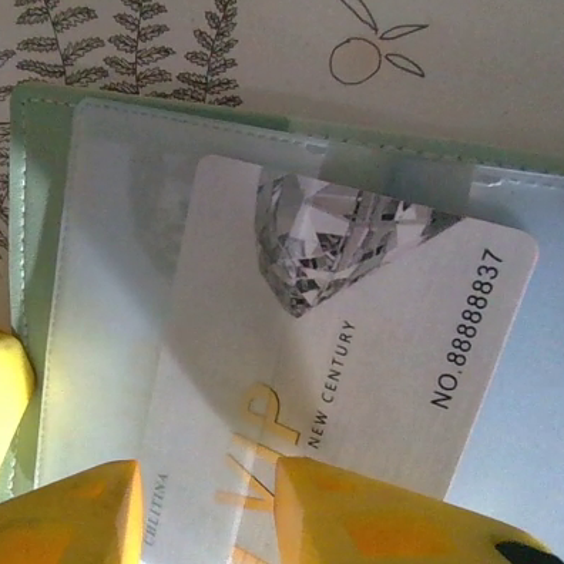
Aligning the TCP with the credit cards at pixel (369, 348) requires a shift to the right.
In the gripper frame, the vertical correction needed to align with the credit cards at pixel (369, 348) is 2.4 cm up.
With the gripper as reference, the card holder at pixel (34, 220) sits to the left.
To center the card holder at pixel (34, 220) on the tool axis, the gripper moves 3.8 cm left and 3.0 cm up.
